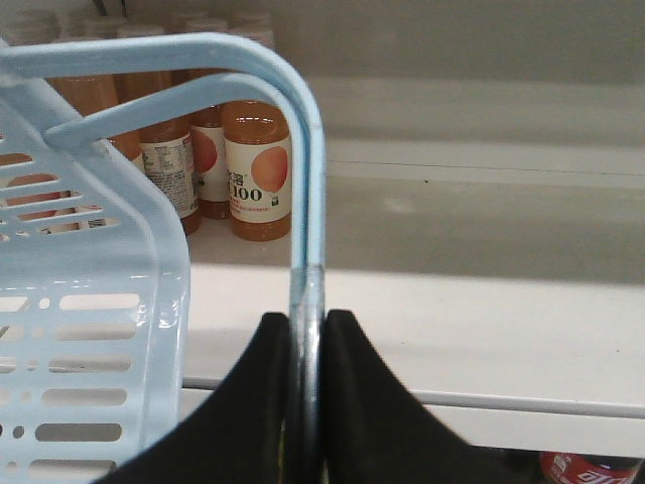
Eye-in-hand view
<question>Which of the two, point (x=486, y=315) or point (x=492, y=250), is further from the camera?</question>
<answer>I'd go with point (x=492, y=250).</answer>
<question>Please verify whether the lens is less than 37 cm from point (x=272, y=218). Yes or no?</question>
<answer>No</answer>
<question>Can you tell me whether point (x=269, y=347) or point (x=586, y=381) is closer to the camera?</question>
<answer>Point (x=269, y=347), I think.</answer>
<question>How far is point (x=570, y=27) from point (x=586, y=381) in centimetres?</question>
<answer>I get 38.3 cm.</answer>
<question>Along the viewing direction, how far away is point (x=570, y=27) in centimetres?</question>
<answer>Estimated at 54.1 cm.</answer>
